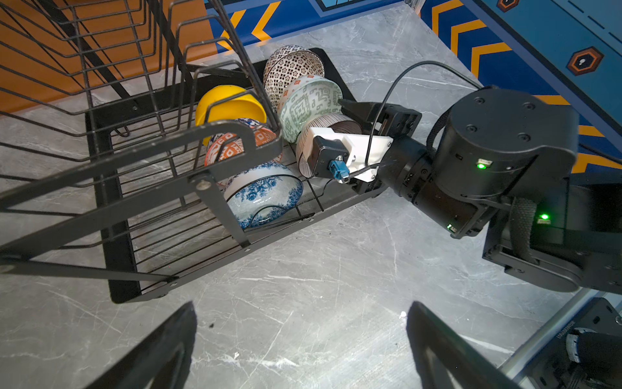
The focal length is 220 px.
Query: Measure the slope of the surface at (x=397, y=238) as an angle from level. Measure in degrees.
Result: 0 degrees
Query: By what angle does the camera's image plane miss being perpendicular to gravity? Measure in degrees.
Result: 22 degrees
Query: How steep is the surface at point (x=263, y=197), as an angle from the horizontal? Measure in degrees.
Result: 39 degrees
